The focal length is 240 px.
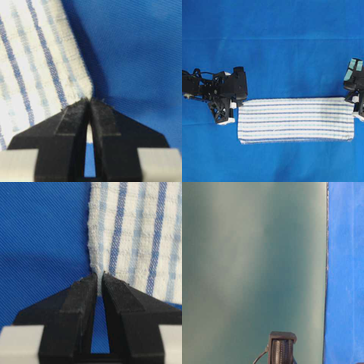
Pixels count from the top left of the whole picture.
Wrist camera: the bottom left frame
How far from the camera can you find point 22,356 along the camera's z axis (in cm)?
6.5

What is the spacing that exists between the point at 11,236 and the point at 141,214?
0.093 m

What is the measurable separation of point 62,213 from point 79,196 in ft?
0.053

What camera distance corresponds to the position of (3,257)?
16.0 centimetres

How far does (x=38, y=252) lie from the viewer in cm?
16.1

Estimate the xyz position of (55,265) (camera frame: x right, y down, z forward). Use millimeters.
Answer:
(-24, -5, 163)

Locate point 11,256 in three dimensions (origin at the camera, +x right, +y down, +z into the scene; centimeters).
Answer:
(-5.3, -1.1, 16.0)

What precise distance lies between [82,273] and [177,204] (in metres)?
0.087

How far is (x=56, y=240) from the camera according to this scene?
0.530ft

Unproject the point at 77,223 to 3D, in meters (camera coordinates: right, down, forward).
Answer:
(-0.009, -0.034, 0.162)

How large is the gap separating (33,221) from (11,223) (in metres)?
0.014

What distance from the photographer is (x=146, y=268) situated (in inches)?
6.97

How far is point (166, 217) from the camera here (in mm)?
176

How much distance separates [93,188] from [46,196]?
0.036 metres

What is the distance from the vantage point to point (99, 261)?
17.1cm

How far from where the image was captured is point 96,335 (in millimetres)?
179

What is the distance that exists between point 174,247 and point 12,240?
11.6 cm

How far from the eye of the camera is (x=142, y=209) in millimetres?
176
